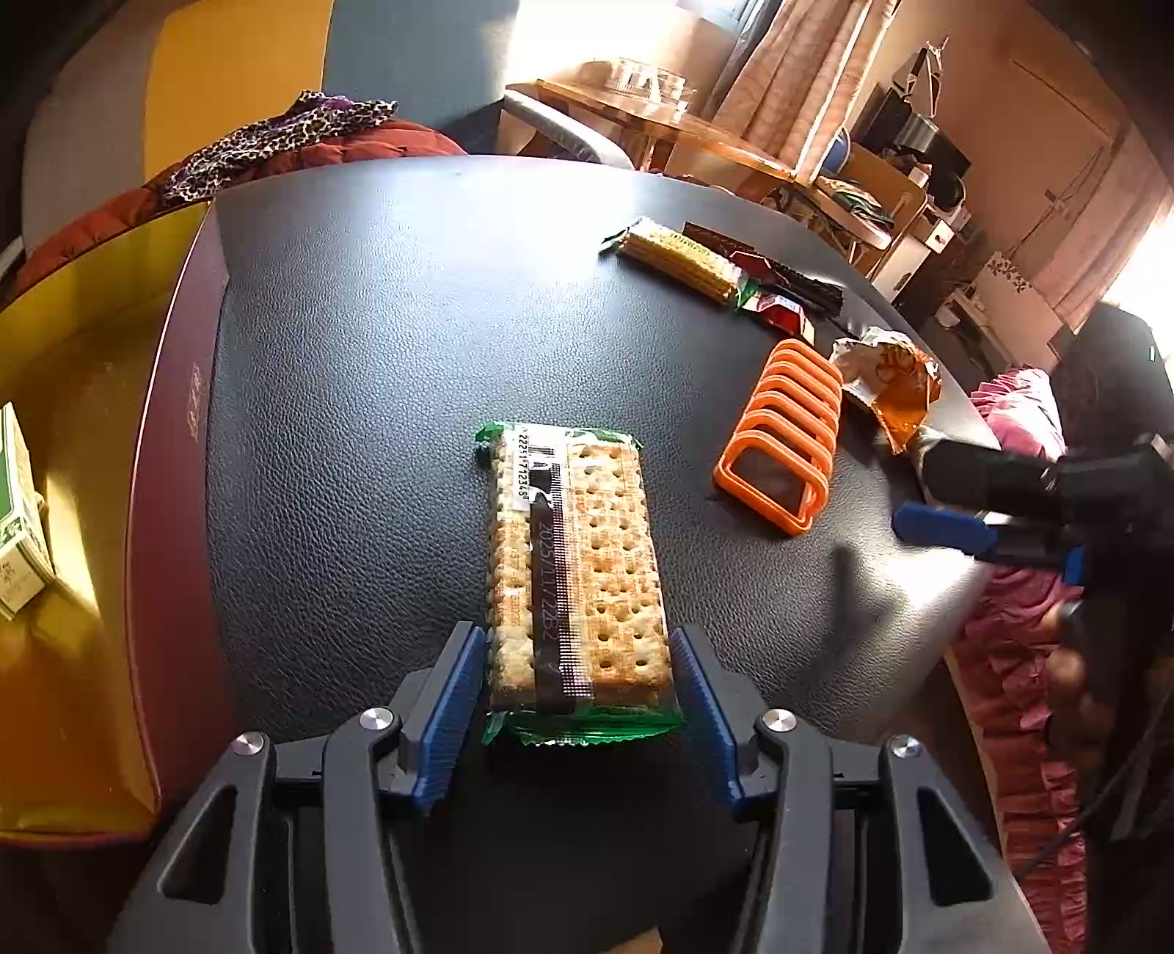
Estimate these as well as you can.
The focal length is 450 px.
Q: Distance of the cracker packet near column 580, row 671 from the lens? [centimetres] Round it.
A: 11cm
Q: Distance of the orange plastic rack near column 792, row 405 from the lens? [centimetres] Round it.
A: 19cm
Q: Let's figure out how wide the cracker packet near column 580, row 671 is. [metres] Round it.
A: 0.05m
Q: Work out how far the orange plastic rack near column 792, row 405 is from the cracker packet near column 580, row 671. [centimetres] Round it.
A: 16cm
